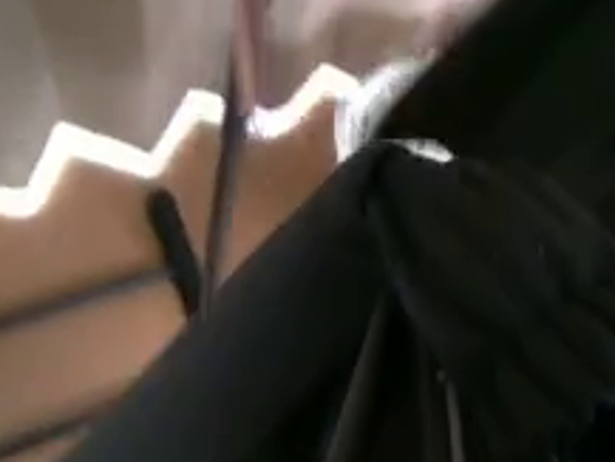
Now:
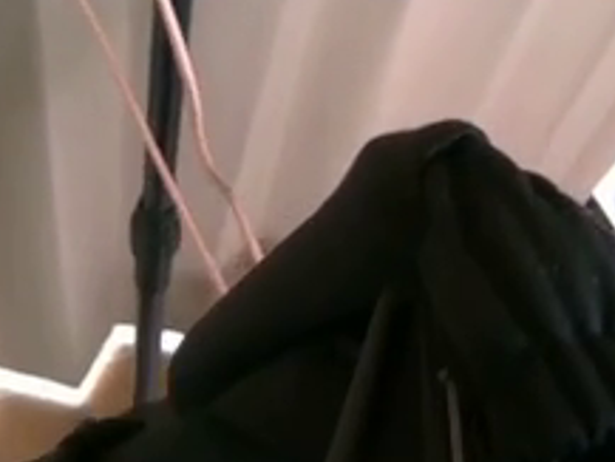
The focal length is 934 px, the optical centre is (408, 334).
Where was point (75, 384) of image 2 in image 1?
[147, 148]
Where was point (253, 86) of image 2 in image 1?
out of view
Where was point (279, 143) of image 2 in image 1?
out of view
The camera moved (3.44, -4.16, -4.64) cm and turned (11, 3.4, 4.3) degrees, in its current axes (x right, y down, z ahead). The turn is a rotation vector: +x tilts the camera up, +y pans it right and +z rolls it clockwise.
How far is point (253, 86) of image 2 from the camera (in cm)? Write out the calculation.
Match in image 1: out of view, so can't triangulate
Depth ≈ 99.3 cm
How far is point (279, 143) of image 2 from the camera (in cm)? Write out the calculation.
Match in image 1: out of view, so can't triangulate
Depth ≈ 121.1 cm
